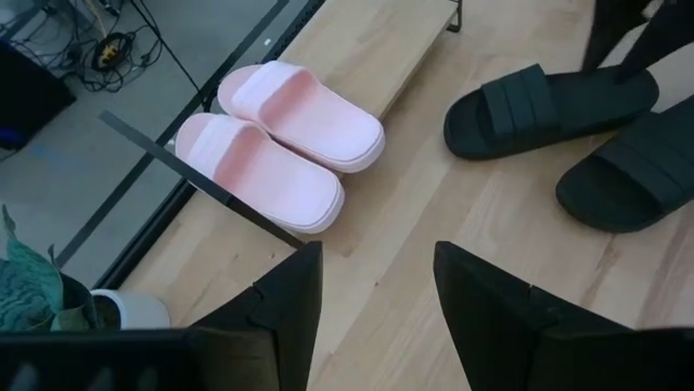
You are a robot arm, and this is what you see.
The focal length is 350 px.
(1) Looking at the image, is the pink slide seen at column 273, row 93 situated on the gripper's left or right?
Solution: To bring the tool in line with the pink slide seen at column 273, row 93, nudge it left.
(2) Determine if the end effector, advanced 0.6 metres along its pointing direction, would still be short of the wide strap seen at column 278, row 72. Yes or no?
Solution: No.
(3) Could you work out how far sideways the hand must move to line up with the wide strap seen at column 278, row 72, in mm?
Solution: Taken left-right from the claw, the wide strap seen at column 278, row 72 is located 102 millimetres to the left.
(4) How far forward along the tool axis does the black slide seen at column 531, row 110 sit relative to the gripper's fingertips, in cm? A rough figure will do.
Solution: Only counting the approach direction, the black slide seen at column 531, row 110 is forward of the fingertip plane by 31 centimetres.
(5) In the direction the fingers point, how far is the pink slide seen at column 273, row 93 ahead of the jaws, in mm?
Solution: The remaining forward travel before the fingers are even with the pink slide seen at column 273, row 93 is 342 millimetres.
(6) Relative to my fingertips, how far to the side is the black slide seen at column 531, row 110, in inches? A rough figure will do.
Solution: The side offset from the fingertips to the black slide seen at column 531, row 110 works out to 8 inches to the right.
